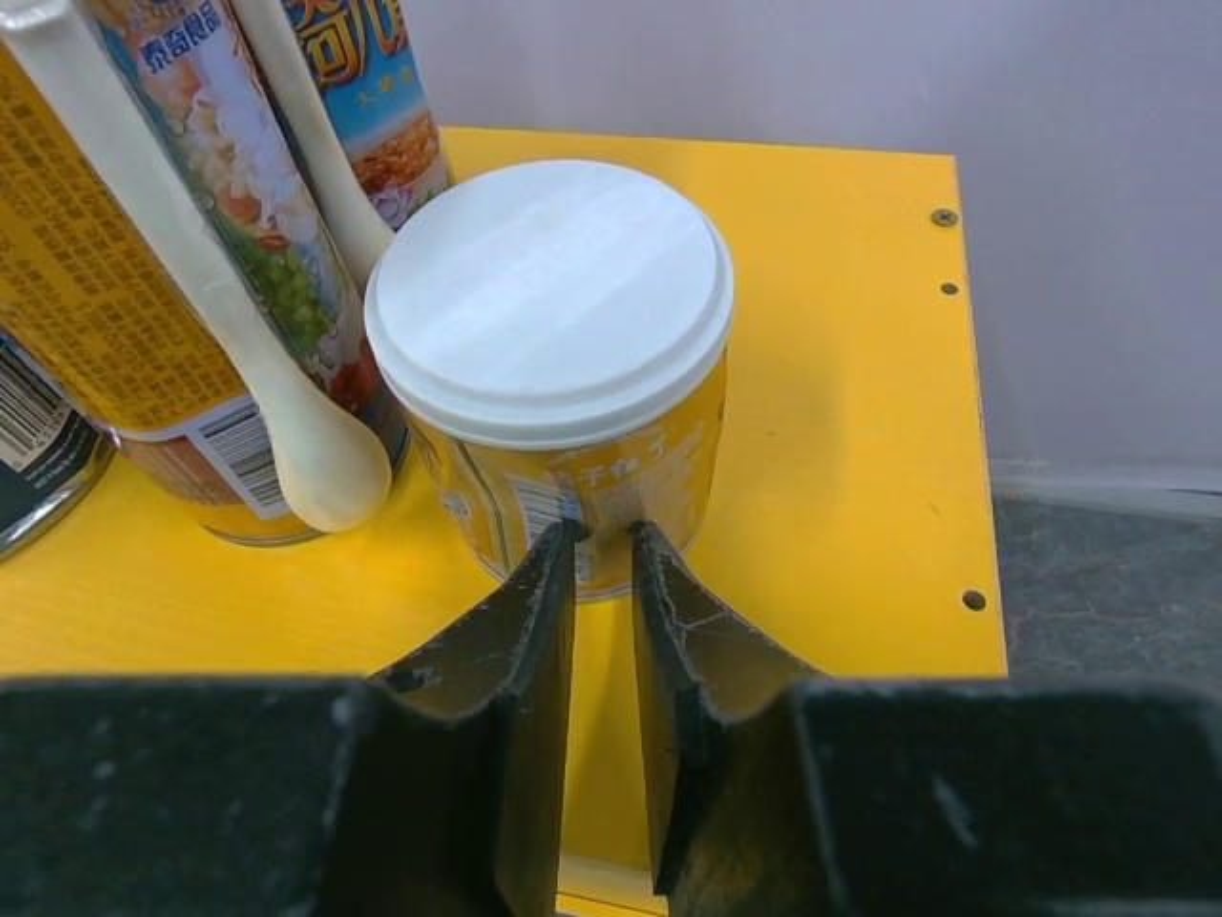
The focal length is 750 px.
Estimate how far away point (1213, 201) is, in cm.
38.0
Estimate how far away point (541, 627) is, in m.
0.09
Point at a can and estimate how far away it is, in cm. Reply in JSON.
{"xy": [354, 42], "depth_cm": 15.8}
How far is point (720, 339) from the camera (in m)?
0.13
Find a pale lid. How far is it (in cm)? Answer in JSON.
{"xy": [548, 306], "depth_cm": 12.8}
